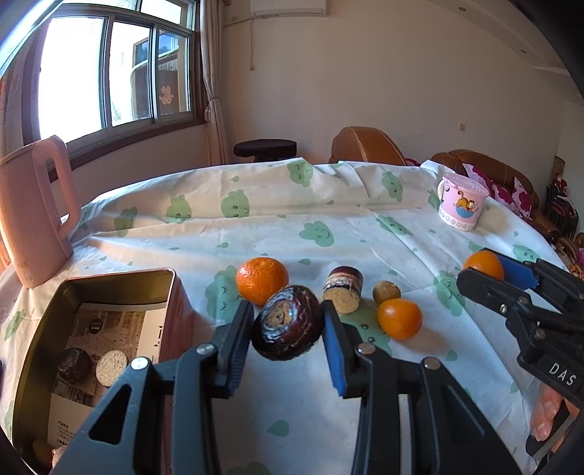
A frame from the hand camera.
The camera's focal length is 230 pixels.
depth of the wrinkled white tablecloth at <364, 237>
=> I'd estimate 0.286 m.
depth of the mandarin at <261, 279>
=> I'd estimate 0.182 m.
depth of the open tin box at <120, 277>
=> I'd estimate 0.159 m.
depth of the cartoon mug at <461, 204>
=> I'd estimate 0.296 m.
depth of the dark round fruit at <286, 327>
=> I'd estimate 0.099 m.
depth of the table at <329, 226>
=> I'd estimate 0.314 m.
